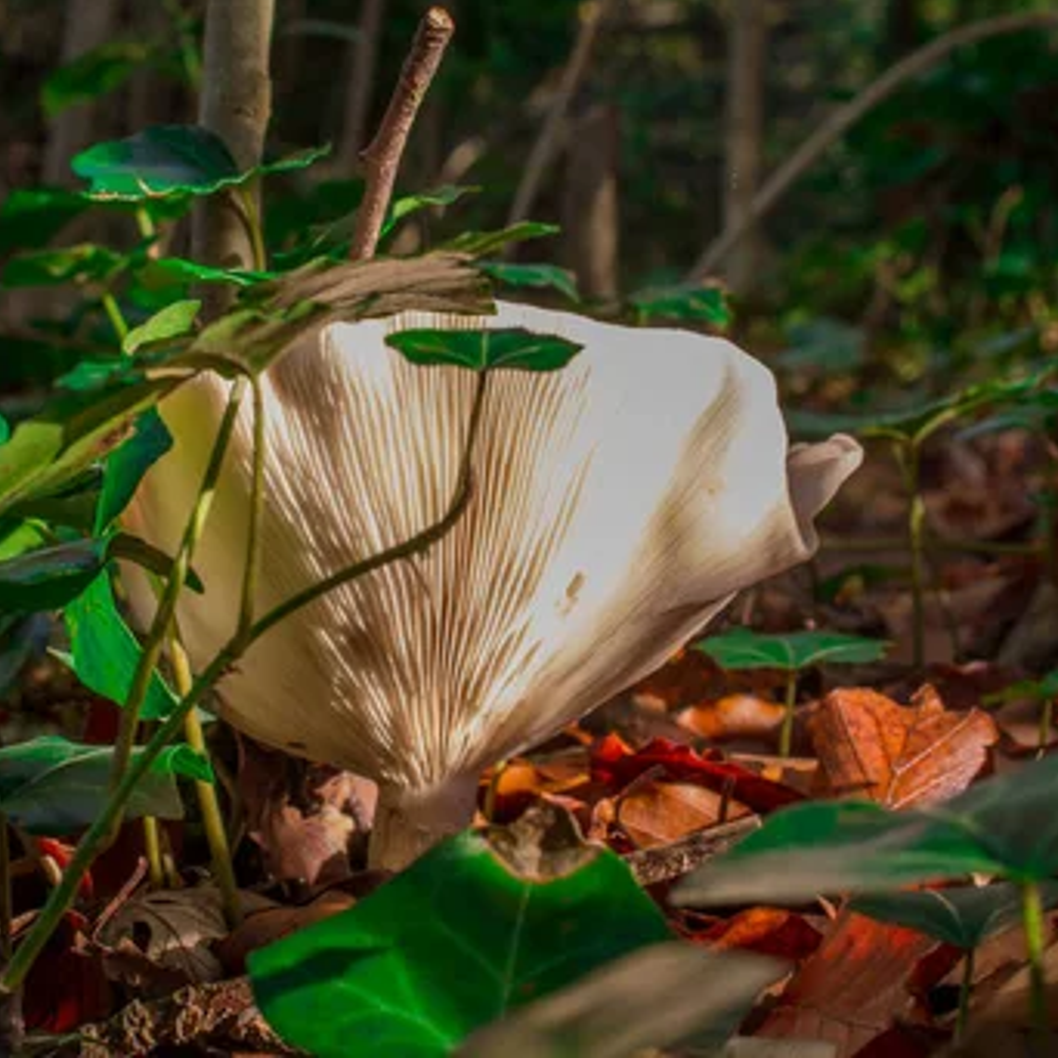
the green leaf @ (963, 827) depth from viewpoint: 42 cm.
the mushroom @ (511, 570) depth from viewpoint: 53 cm.
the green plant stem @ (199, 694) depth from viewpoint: 48 cm.
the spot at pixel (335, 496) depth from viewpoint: 52 cm.
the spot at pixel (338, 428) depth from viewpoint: 51 cm.
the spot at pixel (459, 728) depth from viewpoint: 54 cm.
